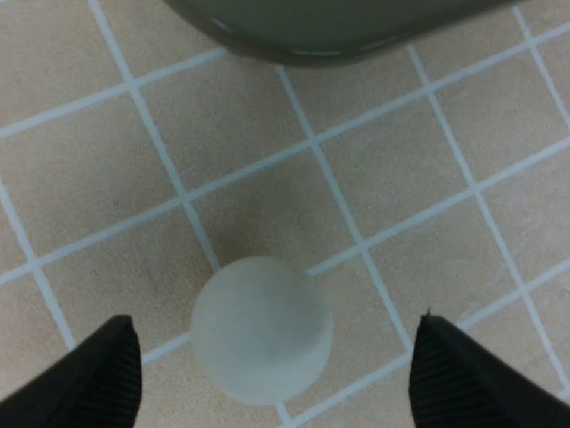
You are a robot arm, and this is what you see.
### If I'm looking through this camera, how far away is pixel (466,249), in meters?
0.196 m

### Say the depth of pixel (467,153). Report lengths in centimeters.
20.2 cm

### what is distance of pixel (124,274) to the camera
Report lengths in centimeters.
16.5 cm

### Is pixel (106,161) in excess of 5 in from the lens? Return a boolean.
true

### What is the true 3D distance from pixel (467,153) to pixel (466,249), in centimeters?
3.6 cm

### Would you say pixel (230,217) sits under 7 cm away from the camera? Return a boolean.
false

